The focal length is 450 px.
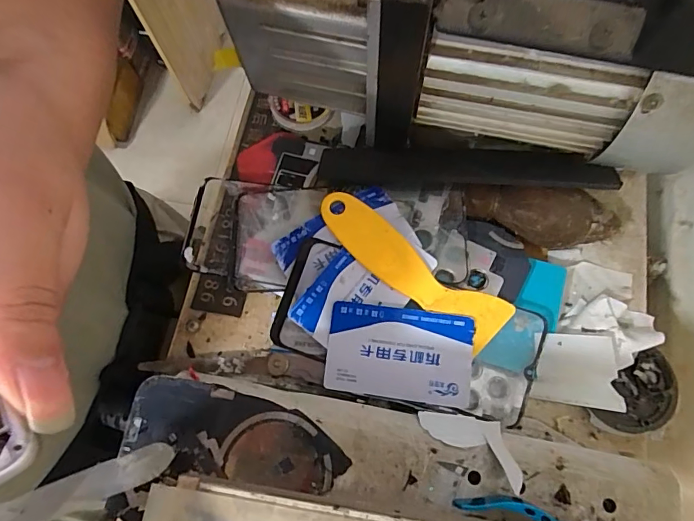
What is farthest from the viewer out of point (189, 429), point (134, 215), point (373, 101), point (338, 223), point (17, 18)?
point (134, 215)

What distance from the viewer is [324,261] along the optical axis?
0.953 ft

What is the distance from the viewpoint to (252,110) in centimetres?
35.0

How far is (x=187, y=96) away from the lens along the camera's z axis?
1.46 m

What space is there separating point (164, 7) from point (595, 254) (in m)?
1.36

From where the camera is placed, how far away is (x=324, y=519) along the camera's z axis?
0.15 m

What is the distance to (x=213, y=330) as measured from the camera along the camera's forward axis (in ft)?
0.99

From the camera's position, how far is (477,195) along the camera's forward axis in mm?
295

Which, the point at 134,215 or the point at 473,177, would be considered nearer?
the point at 473,177

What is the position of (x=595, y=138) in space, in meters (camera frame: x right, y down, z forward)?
(0.136, -0.067, 0.246)

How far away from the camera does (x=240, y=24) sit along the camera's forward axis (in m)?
0.23

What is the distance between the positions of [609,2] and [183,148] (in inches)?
57.44

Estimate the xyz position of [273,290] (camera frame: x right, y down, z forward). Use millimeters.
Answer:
(-49, 20, 300)

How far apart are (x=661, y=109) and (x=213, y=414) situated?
25.9 cm

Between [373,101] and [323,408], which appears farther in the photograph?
[373,101]

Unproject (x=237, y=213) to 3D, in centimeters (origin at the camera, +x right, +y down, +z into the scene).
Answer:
(-7.7, -3.3, 31.8)

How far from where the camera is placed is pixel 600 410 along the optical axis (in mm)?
273

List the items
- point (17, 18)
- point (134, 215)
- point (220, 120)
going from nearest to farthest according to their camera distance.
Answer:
point (17, 18), point (134, 215), point (220, 120)

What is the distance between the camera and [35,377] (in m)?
0.12

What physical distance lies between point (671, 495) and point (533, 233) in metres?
0.15

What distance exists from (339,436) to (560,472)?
0.328 feet

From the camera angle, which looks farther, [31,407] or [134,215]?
[134,215]

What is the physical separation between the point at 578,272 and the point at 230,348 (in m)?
0.24
